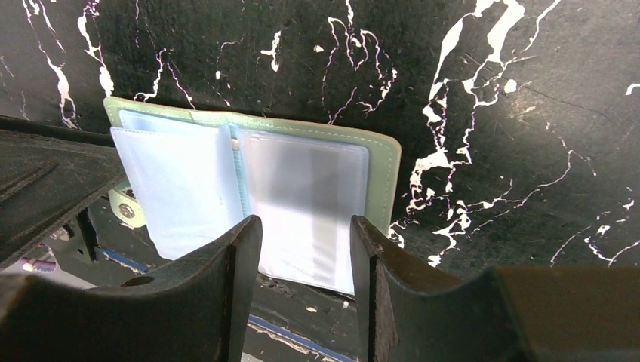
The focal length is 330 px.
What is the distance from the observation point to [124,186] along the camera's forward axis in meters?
0.199

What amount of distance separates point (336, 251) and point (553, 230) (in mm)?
101

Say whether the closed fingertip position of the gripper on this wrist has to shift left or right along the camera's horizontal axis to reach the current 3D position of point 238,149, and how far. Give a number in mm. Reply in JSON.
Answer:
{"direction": "left", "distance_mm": 33}

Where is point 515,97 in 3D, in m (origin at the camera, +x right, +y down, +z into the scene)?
(0.070, -0.031, 0.117)

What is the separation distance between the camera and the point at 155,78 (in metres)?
0.161

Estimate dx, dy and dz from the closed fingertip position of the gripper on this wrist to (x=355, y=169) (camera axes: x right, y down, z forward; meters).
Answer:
(0.024, -0.024, 0.000)

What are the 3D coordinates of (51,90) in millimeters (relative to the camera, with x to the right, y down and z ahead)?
(-157, -55, 189)

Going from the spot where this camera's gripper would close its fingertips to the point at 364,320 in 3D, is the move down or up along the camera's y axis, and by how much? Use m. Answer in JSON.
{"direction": "down", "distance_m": 0.027}

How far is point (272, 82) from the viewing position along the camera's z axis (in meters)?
0.143

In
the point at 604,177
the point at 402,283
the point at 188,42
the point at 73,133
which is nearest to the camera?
the point at 402,283

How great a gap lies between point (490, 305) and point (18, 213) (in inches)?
7.25

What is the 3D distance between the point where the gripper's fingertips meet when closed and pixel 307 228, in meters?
0.027

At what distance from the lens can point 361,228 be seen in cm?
12.3

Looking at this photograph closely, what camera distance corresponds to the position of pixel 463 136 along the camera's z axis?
13.0 centimetres

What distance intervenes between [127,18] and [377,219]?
150 millimetres

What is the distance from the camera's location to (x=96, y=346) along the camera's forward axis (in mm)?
44

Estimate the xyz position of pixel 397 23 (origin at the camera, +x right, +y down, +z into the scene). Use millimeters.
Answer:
(27, -58, 116)

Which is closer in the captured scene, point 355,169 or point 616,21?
point 616,21

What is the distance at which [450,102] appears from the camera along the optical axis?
0.124 meters

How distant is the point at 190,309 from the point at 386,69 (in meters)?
0.105

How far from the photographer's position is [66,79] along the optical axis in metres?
0.181

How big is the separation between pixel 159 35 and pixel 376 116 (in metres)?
0.105

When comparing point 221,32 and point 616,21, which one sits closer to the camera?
point 616,21

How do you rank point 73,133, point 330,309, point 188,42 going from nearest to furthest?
point 188,42
point 73,133
point 330,309

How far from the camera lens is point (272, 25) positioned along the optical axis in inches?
5.12

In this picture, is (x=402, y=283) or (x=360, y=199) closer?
(x=402, y=283)

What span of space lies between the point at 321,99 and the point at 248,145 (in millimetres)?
44
